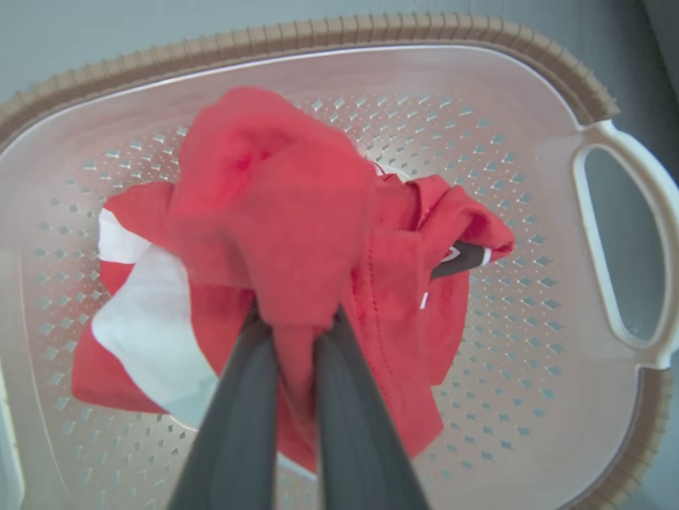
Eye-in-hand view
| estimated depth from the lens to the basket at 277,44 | 13.7 cm |
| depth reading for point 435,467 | 20.4 cm |
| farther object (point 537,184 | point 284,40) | point 537,184 |
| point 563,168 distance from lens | 19.0 cm |
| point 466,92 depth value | 19.0 cm |
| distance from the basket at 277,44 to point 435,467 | 23.4 cm |
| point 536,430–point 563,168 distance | 14.4 cm |
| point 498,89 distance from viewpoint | 18.4 cm |
